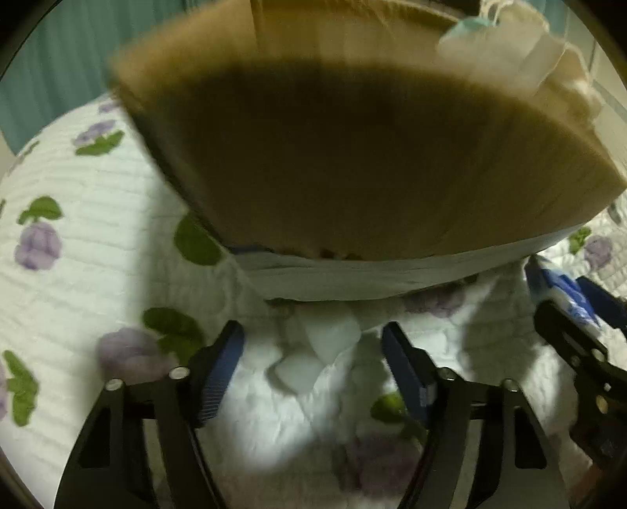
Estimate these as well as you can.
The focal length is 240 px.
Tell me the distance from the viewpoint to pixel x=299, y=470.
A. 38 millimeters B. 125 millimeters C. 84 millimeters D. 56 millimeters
C. 84 millimeters
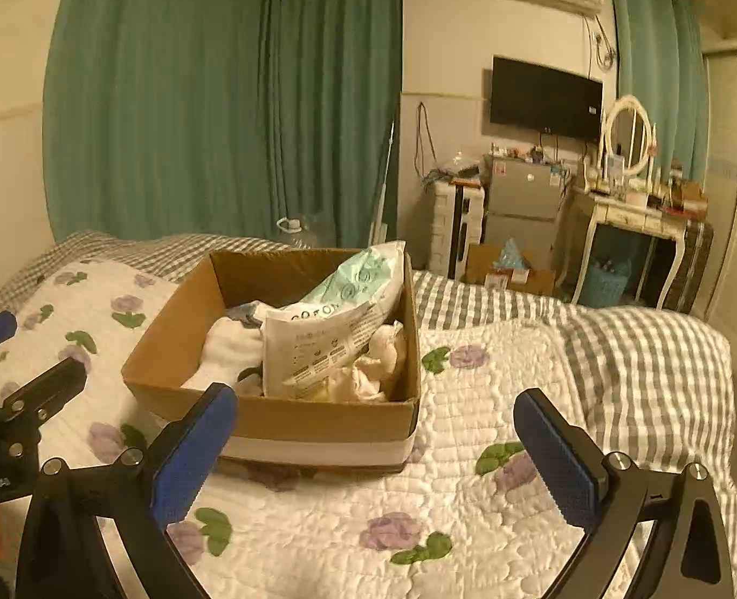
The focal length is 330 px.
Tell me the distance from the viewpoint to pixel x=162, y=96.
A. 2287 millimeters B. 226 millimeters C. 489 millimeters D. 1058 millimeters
D. 1058 millimeters
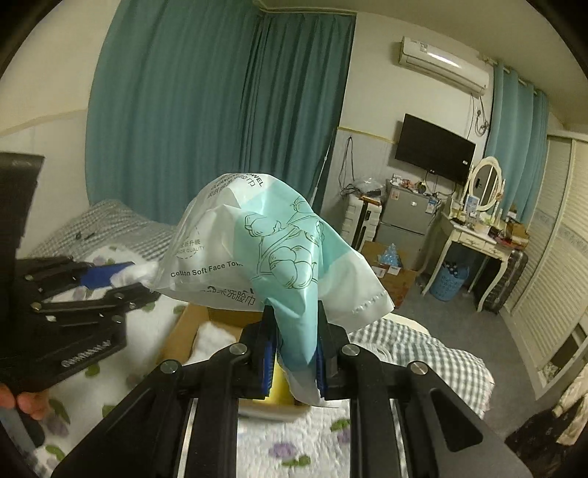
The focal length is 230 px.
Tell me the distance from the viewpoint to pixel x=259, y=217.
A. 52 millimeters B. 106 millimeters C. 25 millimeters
B. 106 millimeters
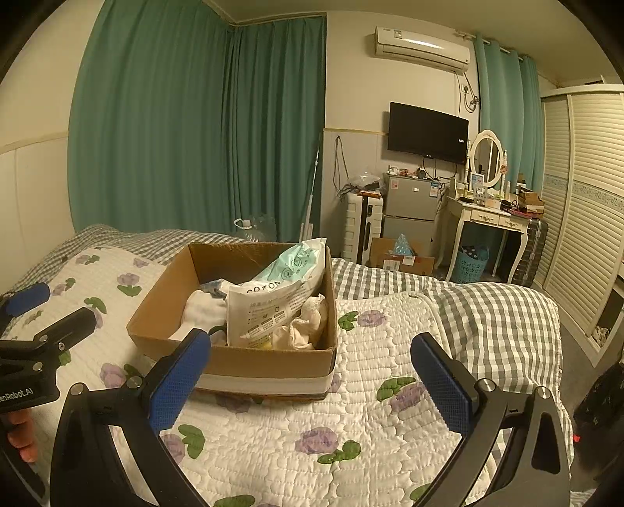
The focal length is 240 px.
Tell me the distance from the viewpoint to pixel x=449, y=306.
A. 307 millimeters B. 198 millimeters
A. 307 millimeters
